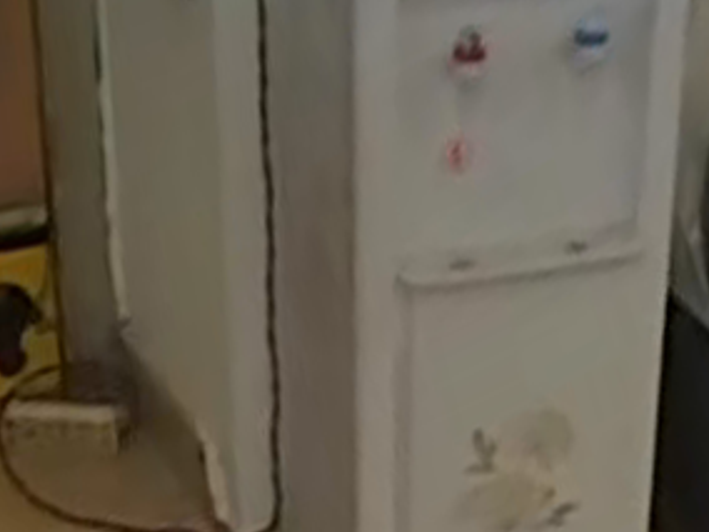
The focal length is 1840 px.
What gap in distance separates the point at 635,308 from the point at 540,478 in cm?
18.9

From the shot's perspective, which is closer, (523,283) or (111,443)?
(523,283)

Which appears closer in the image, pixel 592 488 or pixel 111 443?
pixel 592 488

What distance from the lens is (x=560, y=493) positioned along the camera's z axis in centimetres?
182.9

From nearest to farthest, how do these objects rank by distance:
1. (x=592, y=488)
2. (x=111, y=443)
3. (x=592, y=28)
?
1. (x=592, y=28)
2. (x=592, y=488)
3. (x=111, y=443)

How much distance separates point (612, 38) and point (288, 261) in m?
0.521

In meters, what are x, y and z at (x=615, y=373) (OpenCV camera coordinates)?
(0.249, 0.104, 1.808)

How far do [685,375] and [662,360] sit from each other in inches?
2.40

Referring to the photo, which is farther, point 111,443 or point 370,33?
point 111,443

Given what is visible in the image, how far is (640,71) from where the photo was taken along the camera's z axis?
1647 millimetres

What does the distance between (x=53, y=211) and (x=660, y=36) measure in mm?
1131

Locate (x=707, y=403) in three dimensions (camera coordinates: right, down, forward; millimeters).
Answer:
(352, 138, 1900)

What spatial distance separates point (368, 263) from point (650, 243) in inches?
10.41

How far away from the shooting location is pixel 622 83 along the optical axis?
164.5 centimetres

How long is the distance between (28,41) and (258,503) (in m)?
0.870

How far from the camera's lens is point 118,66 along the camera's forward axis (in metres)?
2.572

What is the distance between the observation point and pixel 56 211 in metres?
2.570

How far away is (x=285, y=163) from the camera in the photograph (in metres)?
1.897

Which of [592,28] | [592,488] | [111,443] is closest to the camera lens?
[592,28]

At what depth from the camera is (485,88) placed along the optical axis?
162.5 centimetres

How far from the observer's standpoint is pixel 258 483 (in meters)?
2.159

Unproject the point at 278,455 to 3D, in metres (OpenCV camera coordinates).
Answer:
(-0.089, 0.223, 2.157)

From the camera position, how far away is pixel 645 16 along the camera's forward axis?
5.341 ft
